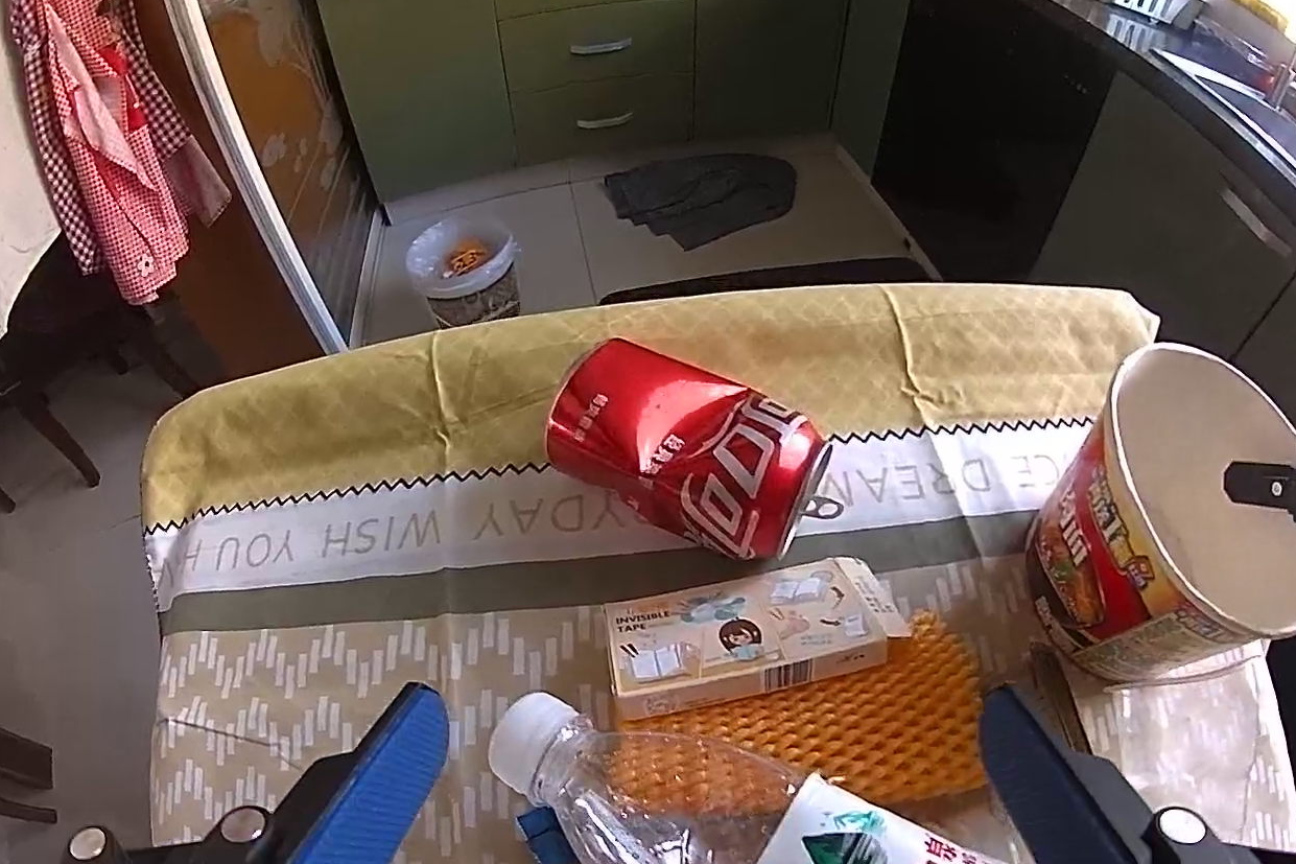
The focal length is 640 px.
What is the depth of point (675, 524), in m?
0.256
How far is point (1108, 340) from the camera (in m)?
0.339
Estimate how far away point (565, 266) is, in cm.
140.6
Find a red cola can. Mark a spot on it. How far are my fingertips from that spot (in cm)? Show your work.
Where the fingertips would meet: at (710, 680), depth ~ 13.1 cm
Red cola can: at (720, 466), depth ~ 23.7 cm
Ahead = object depth - fingertip depth = 23.7 - 13.1 = 10.6 cm
Right of the fingertips ~ 0.4 cm
Down from the fingertips ~ -5.2 cm
Distance = sqrt(ahead**2 + right**2 + down**2) = sqrt(10.6**2 + 0.4**2 + (-5.2)**2) = 11.8 cm
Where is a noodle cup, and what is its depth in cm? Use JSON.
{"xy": [1149, 575], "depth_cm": 18.4}
